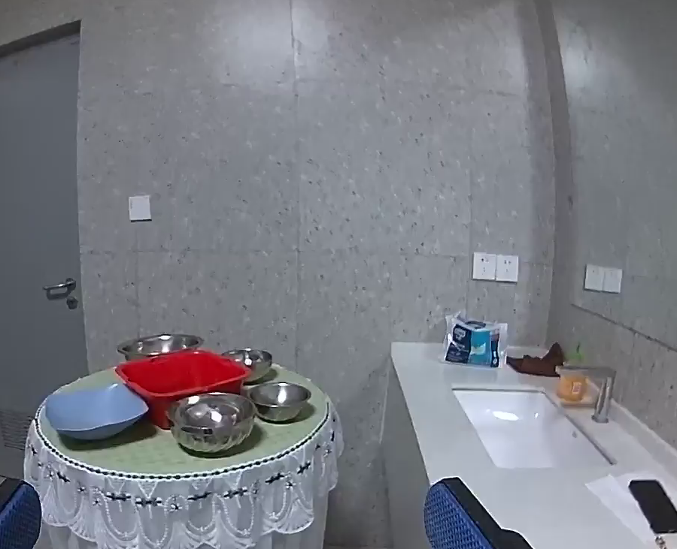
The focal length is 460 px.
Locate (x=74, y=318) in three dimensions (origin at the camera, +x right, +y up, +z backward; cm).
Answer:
(-105.3, -15.4, -164.7)

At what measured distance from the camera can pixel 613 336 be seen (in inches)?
44.79

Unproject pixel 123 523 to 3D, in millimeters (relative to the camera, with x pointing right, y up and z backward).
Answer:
(-307, -364, -556)

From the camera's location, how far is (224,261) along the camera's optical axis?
5.216 feet

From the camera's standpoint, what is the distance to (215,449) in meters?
0.634

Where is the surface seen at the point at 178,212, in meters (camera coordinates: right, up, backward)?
(-0.557, 0.234, -1.577)

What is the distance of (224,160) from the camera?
5.124 feet

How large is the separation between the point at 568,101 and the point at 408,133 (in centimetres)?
59.2

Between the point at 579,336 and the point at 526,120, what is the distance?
758 millimetres

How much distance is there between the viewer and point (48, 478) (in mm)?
596

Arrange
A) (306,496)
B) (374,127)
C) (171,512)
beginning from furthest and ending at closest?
1. (374,127)
2. (306,496)
3. (171,512)

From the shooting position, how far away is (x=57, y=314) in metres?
1.645

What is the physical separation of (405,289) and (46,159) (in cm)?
148.4

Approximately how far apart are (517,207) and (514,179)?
9.7 centimetres

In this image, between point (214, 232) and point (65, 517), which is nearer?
point (65, 517)

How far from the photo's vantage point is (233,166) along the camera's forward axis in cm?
156.2

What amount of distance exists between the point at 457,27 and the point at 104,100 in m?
1.339

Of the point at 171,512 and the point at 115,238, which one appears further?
the point at 115,238

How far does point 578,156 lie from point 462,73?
48.6 centimetres

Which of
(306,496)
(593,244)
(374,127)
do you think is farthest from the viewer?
(374,127)

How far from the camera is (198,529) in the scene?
59.2 centimetres

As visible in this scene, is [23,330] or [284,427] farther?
[23,330]

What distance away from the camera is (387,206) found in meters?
1.569
